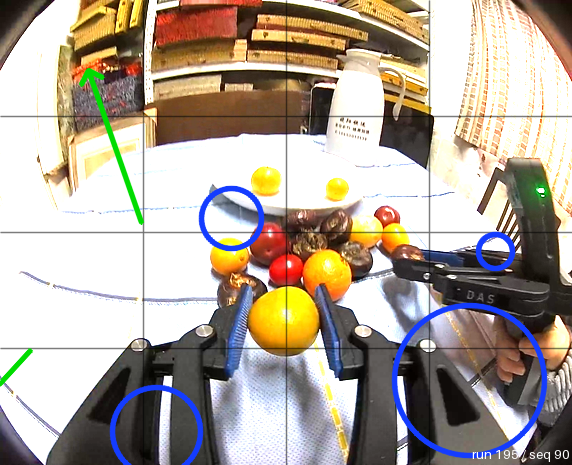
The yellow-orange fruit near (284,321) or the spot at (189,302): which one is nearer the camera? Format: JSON {"result": "yellow-orange fruit near (284,321)"}
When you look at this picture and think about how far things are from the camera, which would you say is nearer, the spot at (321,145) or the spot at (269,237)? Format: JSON {"result": "spot at (269,237)"}
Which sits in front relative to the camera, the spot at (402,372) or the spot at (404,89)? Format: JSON {"result": "spot at (402,372)"}
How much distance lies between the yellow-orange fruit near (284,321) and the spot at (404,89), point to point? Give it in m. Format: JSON {"result_m": 0.558}
